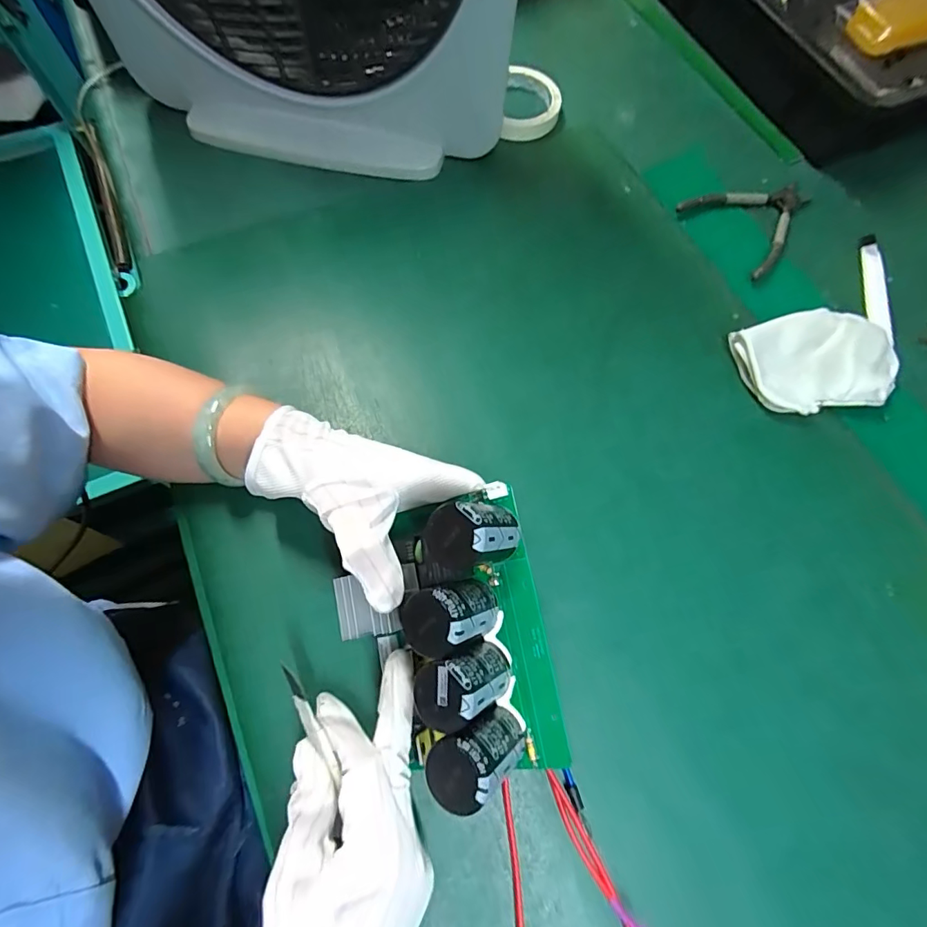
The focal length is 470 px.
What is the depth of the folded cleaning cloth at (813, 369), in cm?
40.9
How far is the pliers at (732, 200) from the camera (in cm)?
48.1
